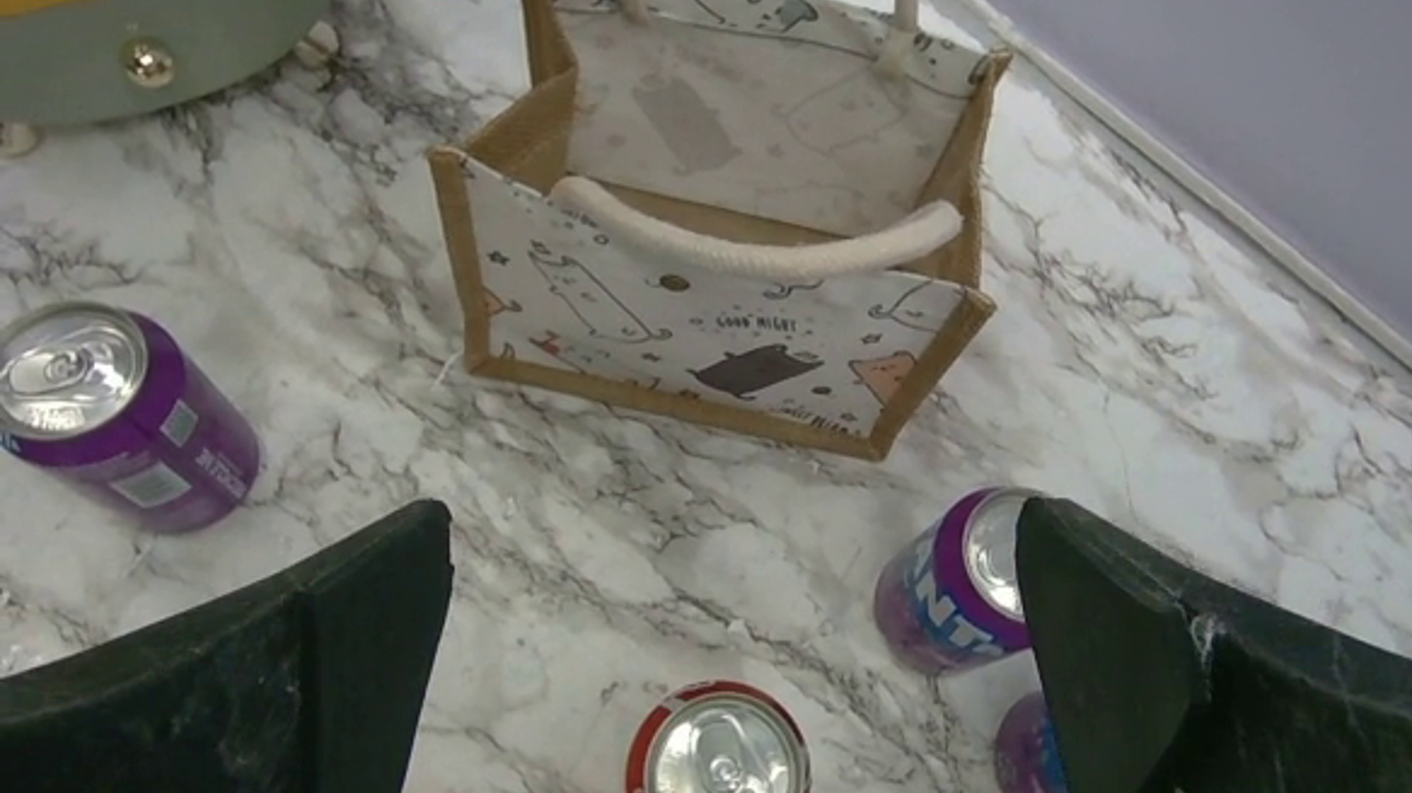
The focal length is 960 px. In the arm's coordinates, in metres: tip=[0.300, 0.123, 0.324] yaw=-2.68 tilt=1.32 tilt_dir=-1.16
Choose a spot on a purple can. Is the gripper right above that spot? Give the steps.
Purple can: pixel (110, 407)
Going straight down, the gripper lands at: (635, 730)
Offset right in the picture ≈ -0.193 m
Offset up in the picture ≈ 0.094 m
Picture right, in the arm's axes = (cos(yaw), sin(yaw)) = (cos(-2.68), sin(-2.68)) = (-0.895, -0.445)
Picture up, in the arm's axes = (-sin(yaw), cos(yaw)) = (0.445, -0.895)
Move = offset right × picture right + offset up × picture up = -0.193 × (-0.895, -0.445) + 0.094 × (0.445, -0.895) = (0.215, 0.002) m
New position = tip + move = (0.300, 0.123) + (0.215, 0.002) = (0.515, 0.125) m
Distance to move = √(0.215² + 0.002²) = 0.215 m
Lined up (within 0.02 m)? 0.215 ≥ 0.02, so no
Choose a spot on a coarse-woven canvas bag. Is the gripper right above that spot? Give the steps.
Coarse-woven canvas bag: pixel (707, 158)
Going straight down, the gripper lands at: (635, 730)
Offset right in the picture ≈ 0.022 m
Offset up in the picture ≈ 0.285 m
Picture right, in the arm's axes = (cos(yaw), sin(yaw)) = (cos(-2.68), sin(-2.68)) = (-0.895, -0.445)
Picture up, in the arm's axes = (-sin(yaw), cos(yaw)) = (0.445, -0.895)
Move = offset right × picture right + offset up × picture up = 0.022 × (-0.895, -0.445) + 0.285 × (0.445, -0.895) = (0.107, -0.265) m
New position = tip + move = (0.300, 0.123) + (0.107, -0.265) = (0.407, -0.142) m
Distance to move = √(0.107² + (-0.265)²) = 0.286 m
Lined up (within 0.02 m)? 0.286 ≥ 0.02, so no
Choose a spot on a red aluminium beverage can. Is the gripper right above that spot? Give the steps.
Red aluminium beverage can: pixel (716, 779)
Going straight down, the gripper lands at: (635, 730)
Offset right in the picture ≈ 0.022 m
Offset up in the picture ≈ -0.028 m
Picture right, in the arm's axes = (cos(yaw), sin(yaw)) = (cos(-2.68), sin(-2.68)) = (-0.895, -0.445)
Picture up, in the arm's axes = (-sin(yaw), cos(yaw)) = (0.445, -0.895)
Move = offset right × picture right + offset up × picture up = 0.022 × (-0.895, -0.445) + (-0.028) × (0.445, -0.895) = (-0.032, 0.015) m
New position = tip + move = (0.300, 0.123) + (-0.032, 0.015) = (0.268, 0.138) m
Distance to move = √((-0.032)² + 0.015²) = 0.035 m
Lined up (within 0.02 m)? 0.035 ≥ 0.02, so no
